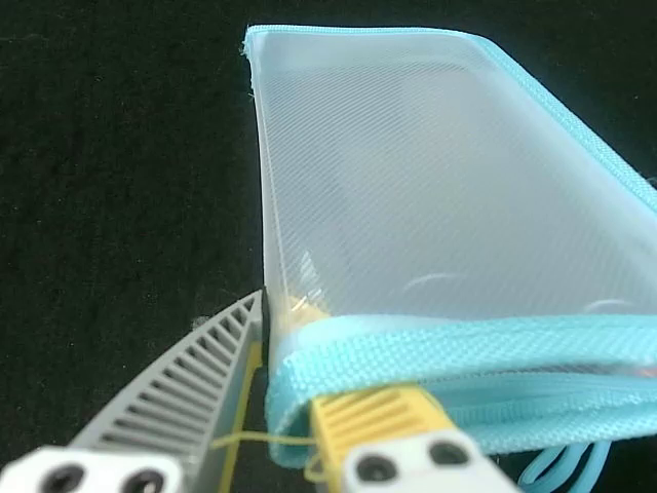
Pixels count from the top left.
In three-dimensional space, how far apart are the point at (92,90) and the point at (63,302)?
15.3 centimetres
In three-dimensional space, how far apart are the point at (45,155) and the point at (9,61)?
8.4 centimetres
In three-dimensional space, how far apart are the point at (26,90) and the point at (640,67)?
47.6 centimetres
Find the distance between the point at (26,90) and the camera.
31.9 centimetres
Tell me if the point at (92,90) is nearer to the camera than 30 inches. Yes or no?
Yes
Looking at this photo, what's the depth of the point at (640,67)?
38.7 centimetres
